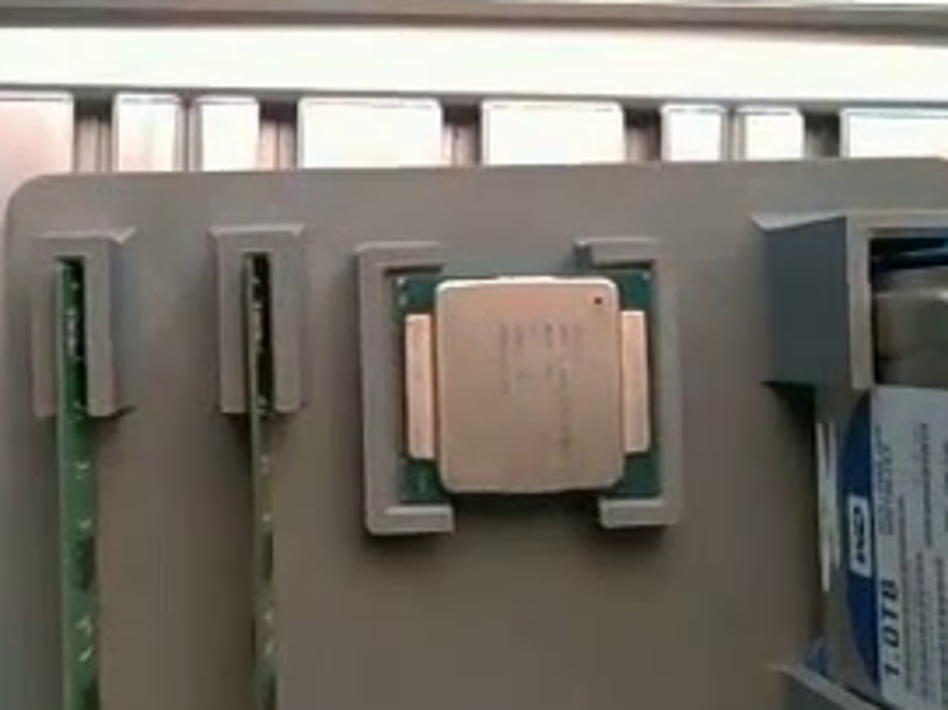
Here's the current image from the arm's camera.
The distance between the lens and the square silver processor chip at (522, 344) is 28 cm.
To fit around the square silver processor chip at (522, 344), the fingers should spread 4 cm.
